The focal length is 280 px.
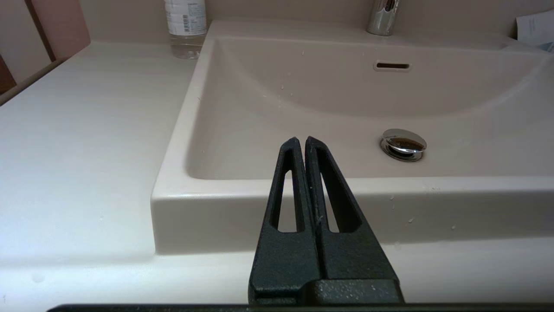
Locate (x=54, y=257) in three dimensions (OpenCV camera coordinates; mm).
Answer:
(-160, 71, 204)

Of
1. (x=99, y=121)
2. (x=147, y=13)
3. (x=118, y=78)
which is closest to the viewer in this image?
(x=99, y=121)

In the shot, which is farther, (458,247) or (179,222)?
(458,247)

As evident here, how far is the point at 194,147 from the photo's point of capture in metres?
0.222

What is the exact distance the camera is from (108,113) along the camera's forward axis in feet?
1.148

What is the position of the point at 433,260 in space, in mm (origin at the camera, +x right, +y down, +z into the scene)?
(121, 78, 215)

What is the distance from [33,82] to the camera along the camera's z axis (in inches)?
15.86

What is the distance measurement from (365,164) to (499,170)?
190 millimetres

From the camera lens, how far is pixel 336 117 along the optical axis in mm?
505

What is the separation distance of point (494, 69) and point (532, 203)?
404 mm

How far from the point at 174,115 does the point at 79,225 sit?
0.558ft

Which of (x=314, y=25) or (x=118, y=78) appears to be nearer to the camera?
(x=118, y=78)

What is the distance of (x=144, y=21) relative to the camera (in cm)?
51.4

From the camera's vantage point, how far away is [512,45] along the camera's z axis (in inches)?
21.17

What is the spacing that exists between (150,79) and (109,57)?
0.392 feet

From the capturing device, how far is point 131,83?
41.2 centimetres

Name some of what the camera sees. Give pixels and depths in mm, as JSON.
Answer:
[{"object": "basin", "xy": [302, 99], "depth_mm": 492}]

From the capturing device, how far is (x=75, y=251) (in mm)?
209
